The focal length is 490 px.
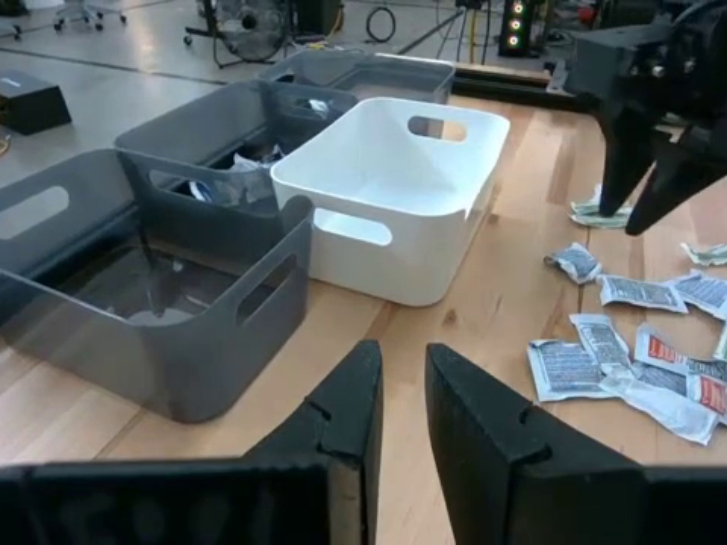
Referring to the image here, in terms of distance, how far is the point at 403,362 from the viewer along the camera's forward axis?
32.0 cm

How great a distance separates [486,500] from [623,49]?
295 mm

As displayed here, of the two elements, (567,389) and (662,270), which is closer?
(567,389)

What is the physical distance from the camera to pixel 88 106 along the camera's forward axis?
3.109m

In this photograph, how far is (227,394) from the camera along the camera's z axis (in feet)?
0.923

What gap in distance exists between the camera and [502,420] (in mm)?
70

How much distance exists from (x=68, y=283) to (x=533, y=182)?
17.43 inches

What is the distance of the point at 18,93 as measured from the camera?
108.71 inches

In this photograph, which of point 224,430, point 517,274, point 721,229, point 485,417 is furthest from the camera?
point 721,229

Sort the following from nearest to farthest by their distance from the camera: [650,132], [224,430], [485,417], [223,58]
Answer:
[485,417]
[224,430]
[650,132]
[223,58]

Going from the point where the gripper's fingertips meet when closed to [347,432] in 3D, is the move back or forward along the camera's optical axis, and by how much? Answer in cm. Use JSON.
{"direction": "back", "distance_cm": 4.3}

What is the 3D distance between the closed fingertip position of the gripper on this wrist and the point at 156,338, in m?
0.170

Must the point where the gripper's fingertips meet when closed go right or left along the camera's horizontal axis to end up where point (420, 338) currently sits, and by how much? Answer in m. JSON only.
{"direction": "right", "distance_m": 0.029}

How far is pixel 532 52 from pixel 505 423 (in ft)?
12.677

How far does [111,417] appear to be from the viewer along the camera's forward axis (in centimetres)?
28.5

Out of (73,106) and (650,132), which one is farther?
(73,106)

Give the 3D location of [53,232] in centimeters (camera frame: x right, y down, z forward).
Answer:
(-22.7, -2.9, 35.8)

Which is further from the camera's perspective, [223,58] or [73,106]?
[223,58]

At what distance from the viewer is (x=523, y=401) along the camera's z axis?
76mm

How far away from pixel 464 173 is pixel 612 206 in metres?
0.146

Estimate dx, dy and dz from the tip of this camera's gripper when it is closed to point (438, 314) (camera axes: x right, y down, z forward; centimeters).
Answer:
(4.5, 1.0, 24.8)

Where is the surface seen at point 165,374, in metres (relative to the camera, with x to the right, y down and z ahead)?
(-0.104, 0.054, 0.257)

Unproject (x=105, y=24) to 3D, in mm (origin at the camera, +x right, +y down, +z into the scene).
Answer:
(-2432, -2334, 4598)

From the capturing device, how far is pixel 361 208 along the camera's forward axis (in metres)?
0.321

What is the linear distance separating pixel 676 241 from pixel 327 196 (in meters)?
0.322

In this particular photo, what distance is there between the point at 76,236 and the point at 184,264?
8.1 centimetres

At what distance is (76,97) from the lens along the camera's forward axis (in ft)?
10.671
